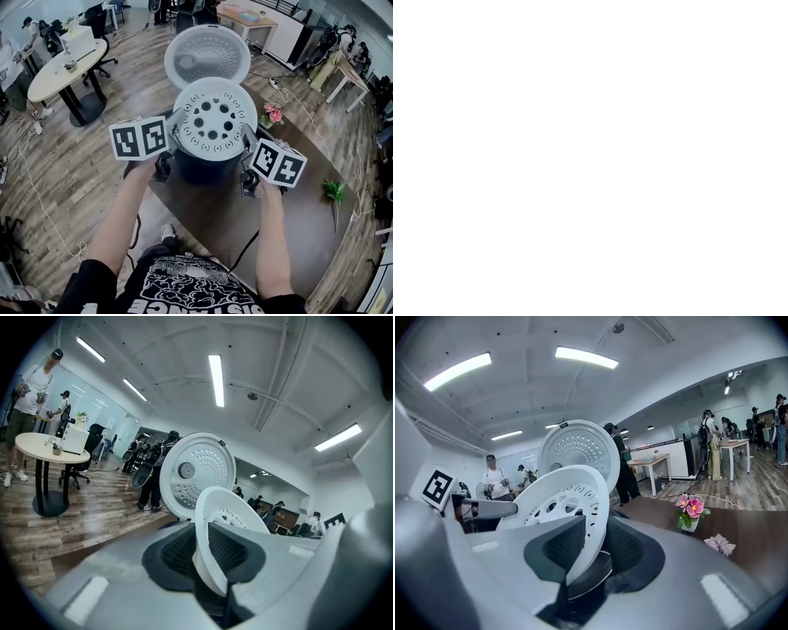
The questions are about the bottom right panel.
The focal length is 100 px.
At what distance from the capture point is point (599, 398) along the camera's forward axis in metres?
3.67

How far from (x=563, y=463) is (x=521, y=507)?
0.563 feet

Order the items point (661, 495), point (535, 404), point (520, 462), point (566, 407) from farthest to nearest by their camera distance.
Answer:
point (520, 462) → point (566, 407) → point (535, 404) → point (661, 495)

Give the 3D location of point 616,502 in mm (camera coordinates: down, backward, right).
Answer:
(658, -2188, 557)

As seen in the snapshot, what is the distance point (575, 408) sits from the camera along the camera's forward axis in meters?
4.17

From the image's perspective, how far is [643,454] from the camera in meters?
2.71

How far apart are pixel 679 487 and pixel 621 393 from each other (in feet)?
10.70

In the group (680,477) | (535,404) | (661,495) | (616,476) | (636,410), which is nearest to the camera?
(616,476)

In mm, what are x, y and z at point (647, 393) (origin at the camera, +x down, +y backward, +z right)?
(-2113, -1995, 1463)

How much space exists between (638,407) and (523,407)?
13.647 ft

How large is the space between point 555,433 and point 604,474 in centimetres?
19.8

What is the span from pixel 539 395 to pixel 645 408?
3504 mm

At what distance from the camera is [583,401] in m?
3.70

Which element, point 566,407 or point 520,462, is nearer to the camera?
point 566,407

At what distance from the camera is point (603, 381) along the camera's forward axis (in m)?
2.65

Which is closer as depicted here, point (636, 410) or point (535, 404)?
point (636, 410)

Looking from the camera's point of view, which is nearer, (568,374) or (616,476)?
(616,476)

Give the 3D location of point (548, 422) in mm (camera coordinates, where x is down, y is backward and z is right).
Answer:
(-2634, -4773, -2268)

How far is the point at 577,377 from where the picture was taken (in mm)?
2327

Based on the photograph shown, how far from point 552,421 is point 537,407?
1.45m

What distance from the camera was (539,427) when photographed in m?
4.73

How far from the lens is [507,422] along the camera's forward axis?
11.554 feet

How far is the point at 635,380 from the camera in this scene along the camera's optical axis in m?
2.06
